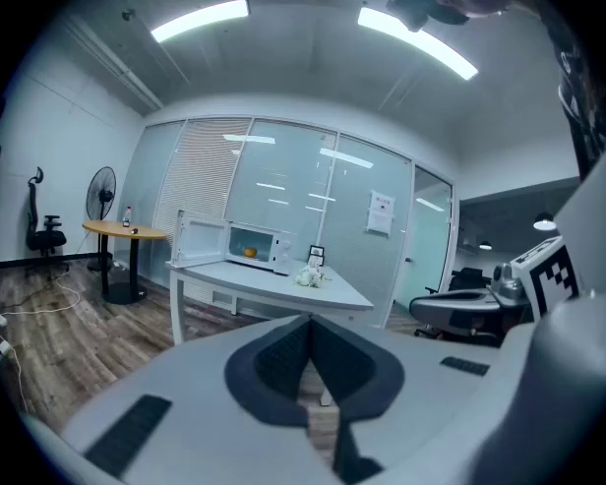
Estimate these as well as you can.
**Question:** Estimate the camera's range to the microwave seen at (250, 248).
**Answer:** ~0.9 metres

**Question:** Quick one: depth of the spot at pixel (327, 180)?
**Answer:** ~1.6 metres

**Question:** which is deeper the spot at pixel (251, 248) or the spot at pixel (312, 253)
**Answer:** The spot at pixel (312, 253)

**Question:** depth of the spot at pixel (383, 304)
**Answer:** ~1.7 metres

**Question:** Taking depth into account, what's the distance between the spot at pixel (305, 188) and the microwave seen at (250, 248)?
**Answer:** ~1.0 metres

